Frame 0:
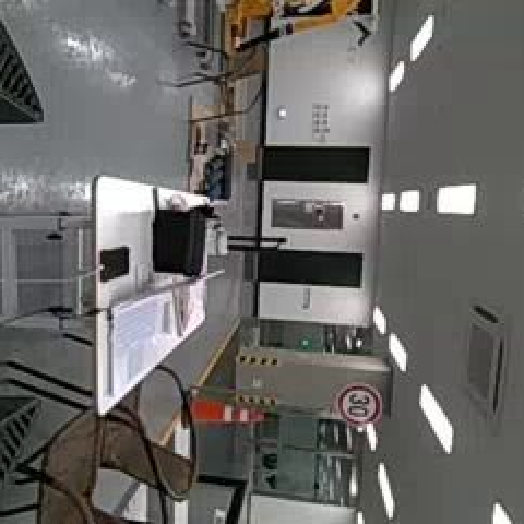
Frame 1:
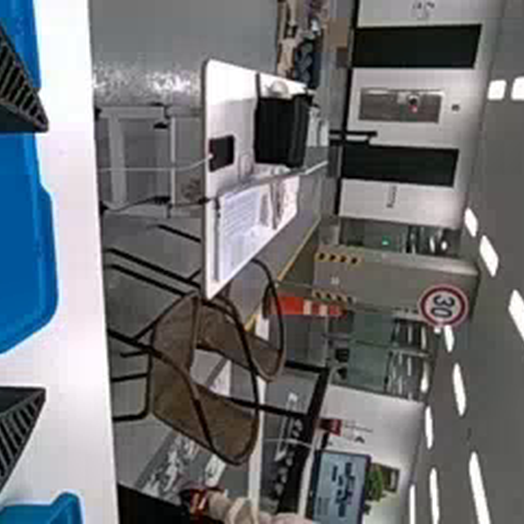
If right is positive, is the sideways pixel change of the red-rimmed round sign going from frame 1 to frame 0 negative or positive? negative
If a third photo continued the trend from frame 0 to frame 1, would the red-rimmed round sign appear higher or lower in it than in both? higher
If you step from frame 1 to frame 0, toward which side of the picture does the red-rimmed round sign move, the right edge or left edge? left edge
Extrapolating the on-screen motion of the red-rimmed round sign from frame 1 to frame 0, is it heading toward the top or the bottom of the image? the bottom
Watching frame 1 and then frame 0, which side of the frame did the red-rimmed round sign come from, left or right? right
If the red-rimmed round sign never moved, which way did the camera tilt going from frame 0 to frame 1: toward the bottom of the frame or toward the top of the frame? toward the bottom of the frame
